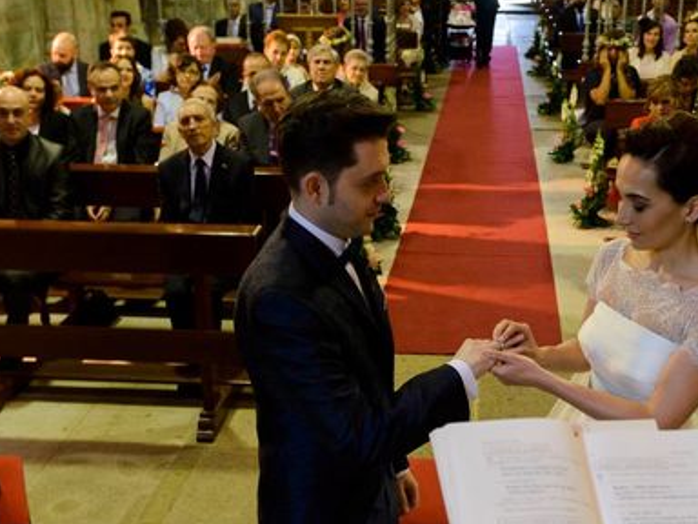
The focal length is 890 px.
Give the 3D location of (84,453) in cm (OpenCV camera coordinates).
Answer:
(-122, 89, 429)

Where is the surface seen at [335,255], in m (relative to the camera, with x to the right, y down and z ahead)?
(-0.03, -0.02, 2.14)

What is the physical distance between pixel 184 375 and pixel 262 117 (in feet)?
6.78

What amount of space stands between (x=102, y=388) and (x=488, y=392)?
6.78ft

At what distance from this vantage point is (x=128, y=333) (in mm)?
4565

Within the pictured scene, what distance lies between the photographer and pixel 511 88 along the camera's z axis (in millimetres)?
14118

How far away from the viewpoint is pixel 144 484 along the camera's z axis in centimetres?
403

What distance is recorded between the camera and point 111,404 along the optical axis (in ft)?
15.6

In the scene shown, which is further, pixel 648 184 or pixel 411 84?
pixel 411 84

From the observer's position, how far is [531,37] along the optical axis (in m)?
20.0

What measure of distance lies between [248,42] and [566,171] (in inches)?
190

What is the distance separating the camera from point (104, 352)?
458 cm

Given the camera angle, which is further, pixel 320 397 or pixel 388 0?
pixel 388 0

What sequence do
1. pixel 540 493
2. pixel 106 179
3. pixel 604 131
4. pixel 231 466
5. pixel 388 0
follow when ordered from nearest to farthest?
pixel 540 493
pixel 231 466
pixel 106 179
pixel 604 131
pixel 388 0

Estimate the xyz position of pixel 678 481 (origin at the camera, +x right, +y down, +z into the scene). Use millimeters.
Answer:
(575, 383, 1507)

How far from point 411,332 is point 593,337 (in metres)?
2.87

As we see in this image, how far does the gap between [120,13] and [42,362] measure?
5857 mm

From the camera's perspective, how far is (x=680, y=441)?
1.57 m

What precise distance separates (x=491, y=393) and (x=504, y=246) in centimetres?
248

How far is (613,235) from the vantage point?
22.6 feet

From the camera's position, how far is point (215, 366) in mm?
4533

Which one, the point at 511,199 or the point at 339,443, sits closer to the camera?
the point at 339,443

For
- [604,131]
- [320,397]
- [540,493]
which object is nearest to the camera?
[540,493]
